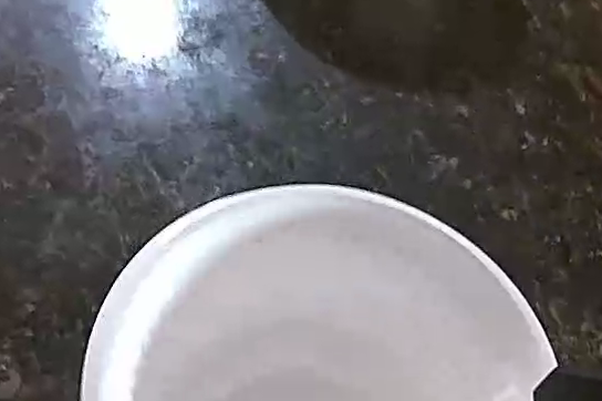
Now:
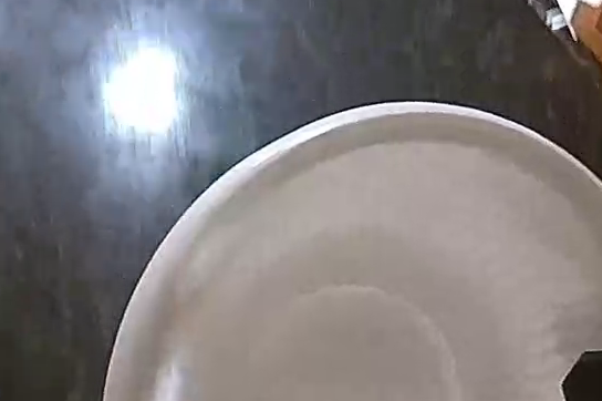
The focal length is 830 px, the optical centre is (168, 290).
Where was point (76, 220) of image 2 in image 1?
[63, 66]
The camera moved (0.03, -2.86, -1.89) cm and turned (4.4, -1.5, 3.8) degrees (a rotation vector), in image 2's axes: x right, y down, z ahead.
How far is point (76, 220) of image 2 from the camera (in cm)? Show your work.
In image 1: (63, 66)
Lens distortion: too large to triangulate
Estimated depth ≈ 31.1 cm
